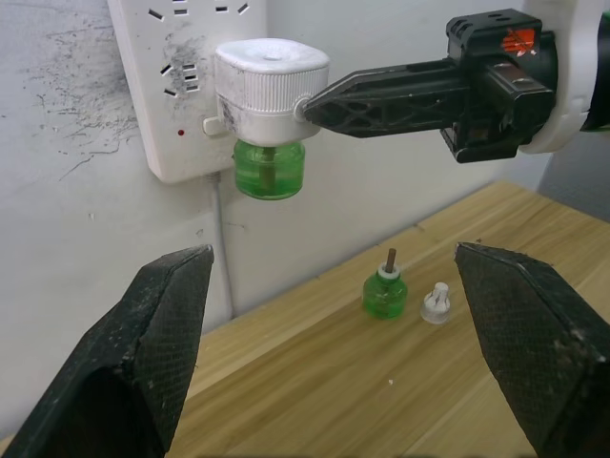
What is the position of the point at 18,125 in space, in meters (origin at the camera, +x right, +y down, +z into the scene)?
(-0.152, -0.054, 0.206)

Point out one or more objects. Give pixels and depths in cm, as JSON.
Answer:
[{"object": "heater", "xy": [269, 85], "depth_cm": 17.6}, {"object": "spare bottle", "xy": [386, 289], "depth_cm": 36.9}]

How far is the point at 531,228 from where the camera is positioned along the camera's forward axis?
0.50 meters

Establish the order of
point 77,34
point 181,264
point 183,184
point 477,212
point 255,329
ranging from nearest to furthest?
point 181,264, point 77,34, point 183,184, point 255,329, point 477,212

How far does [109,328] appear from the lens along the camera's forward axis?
0.213 feet

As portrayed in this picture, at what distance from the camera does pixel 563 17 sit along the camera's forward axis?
140 mm

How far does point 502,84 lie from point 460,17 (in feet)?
0.14

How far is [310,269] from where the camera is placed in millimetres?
434

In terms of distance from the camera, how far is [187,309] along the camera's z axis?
80 millimetres

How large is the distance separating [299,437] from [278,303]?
139 mm

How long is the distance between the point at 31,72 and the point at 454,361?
14.89 inches

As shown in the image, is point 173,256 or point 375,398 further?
point 375,398

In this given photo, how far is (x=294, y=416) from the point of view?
303 millimetres

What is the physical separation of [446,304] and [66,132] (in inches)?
13.51

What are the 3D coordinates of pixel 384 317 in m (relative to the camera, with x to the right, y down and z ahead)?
(0.087, 0.094, 0.380)

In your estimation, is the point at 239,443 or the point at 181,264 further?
the point at 239,443

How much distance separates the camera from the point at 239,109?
19.0cm

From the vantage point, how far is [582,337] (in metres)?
0.06
